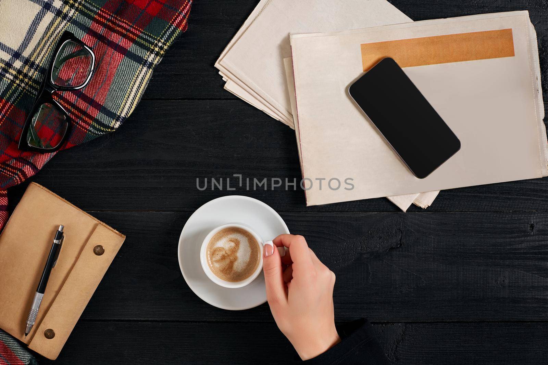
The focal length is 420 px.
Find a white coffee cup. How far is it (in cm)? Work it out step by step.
Pixel: (218, 278)
Edge pixels: (219, 284), (244, 224)
Size in the image = √((244 - 219)² + (284 - 224)²) = 65 px
Physical size ≈ 7.4 cm
Depth = focal length × physical size / size in the image = 420 × 7.4 / 65 = 47.8 cm
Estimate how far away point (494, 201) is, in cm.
54.1
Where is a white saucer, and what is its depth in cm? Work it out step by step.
Pixel: (209, 222)
Edge pixels: (210, 303), (240, 195)
Size in the image = √((240 - 210)² + (303 - 195)²) = 112 px
Physical size ≈ 13.4 cm
Depth = focal length × physical size / size in the image = 420 × 13.4 / 112 = 50.2 cm
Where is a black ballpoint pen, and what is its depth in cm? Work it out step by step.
Pixel: (44, 279)
Edge pixels: (24, 336), (63, 225)
Size in the image = √((63 - 24)² + (336 - 225)²) = 118 px
Physical size ≈ 13.8 cm
Depth = focal length × physical size / size in the image = 420 × 13.8 / 118 = 49.1 cm
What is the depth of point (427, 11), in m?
0.54
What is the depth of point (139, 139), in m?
0.53
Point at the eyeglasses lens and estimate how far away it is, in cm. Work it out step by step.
Pixel: (71, 65)
Edge pixels: (64, 86), (78, 44)
Size in the image = √((78 - 64)² + (86 - 44)²) = 44 px
Physical size ≈ 5.4 cm
Depth = focal length × physical size / size in the image = 420 × 5.4 / 44 = 51.5 cm
